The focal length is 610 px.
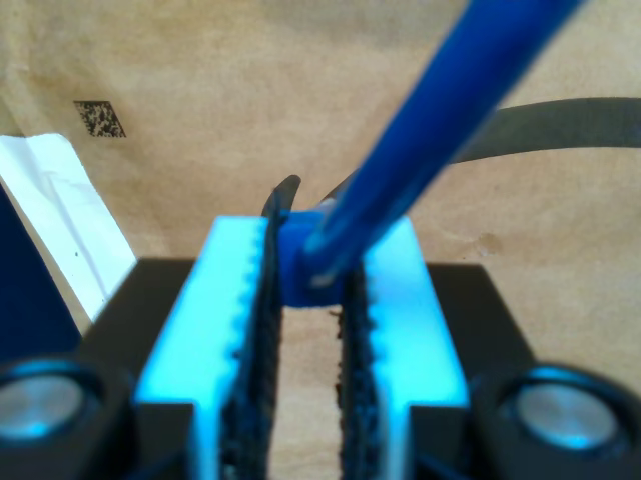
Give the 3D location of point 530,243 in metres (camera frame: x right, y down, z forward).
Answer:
(0.093, 0.003, 0.281)

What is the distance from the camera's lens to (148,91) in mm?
244

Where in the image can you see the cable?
(441,111)

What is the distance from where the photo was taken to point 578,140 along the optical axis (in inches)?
9.96

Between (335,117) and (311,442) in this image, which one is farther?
(311,442)

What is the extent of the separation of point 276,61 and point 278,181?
5.2 centimetres

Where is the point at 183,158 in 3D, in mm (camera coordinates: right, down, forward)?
(-61, -34, 260)

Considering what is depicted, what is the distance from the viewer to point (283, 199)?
267 millimetres

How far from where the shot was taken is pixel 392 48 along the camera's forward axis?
23.0 centimetres

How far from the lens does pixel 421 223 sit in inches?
10.98

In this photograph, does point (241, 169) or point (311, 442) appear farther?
point (311, 442)

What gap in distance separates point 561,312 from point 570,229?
0.161 feet

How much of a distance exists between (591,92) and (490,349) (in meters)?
0.199

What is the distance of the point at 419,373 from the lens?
7.0cm

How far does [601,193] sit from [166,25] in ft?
0.628

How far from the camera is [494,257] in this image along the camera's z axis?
287 millimetres

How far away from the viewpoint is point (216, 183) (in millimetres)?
266
